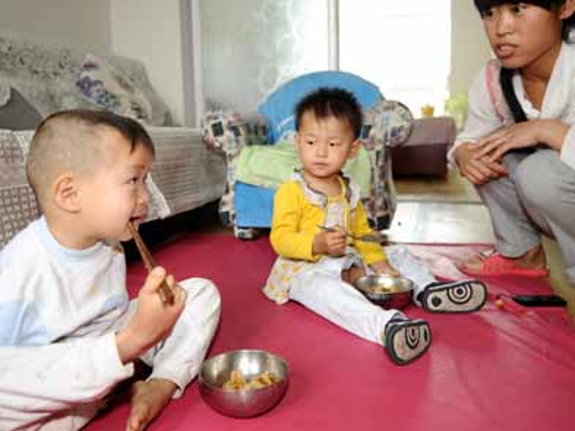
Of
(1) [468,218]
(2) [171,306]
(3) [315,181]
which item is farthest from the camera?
(1) [468,218]

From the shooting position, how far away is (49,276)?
754 mm

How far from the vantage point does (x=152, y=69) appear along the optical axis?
132 inches

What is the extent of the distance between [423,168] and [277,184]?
2823 mm

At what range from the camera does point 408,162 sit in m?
4.57

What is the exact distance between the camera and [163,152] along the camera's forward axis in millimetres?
1984

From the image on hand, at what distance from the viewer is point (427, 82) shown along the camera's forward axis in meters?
6.53

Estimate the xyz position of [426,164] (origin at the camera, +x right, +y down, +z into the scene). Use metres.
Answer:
(1.25, -0.47, 4.54)

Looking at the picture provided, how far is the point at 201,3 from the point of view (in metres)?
3.36

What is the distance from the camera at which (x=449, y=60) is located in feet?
21.0

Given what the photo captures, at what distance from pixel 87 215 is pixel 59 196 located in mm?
47

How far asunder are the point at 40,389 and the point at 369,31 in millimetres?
6706

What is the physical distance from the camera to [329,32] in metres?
3.15

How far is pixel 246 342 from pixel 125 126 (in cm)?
60

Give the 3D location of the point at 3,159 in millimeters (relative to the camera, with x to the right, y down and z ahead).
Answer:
(-704, -139, 1247)

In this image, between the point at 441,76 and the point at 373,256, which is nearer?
the point at 373,256

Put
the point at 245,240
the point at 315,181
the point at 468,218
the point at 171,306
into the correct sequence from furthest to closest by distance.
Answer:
the point at 468,218, the point at 245,240, the point at 315,181, the point at 171,306

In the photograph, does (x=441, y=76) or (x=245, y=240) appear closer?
(x=245, y=240)

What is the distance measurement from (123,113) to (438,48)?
5229 mm

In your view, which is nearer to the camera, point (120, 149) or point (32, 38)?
point (120, 149)

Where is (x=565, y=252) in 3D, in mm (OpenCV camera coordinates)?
(765, 99, 1396)

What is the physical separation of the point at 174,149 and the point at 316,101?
92 cm

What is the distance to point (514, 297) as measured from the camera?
53.9 inches
